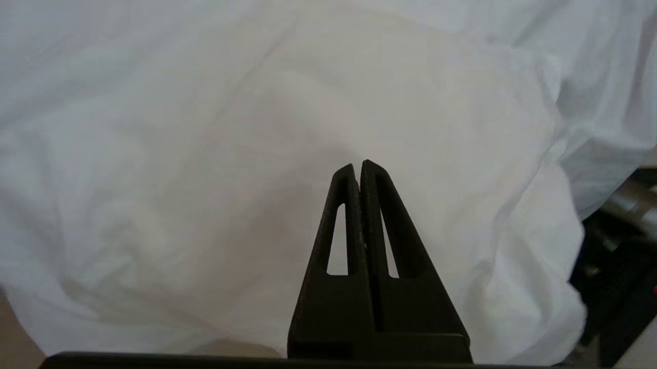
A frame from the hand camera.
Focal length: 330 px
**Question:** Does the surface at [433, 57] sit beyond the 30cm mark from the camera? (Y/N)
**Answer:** N

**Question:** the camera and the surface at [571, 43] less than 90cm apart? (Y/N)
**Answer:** Y

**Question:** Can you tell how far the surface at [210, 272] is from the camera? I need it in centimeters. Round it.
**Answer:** 19

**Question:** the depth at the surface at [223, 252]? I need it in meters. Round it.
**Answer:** 0.19

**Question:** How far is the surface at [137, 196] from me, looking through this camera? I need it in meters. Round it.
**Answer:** 0.19

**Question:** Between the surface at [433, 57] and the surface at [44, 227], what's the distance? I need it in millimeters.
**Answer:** 261

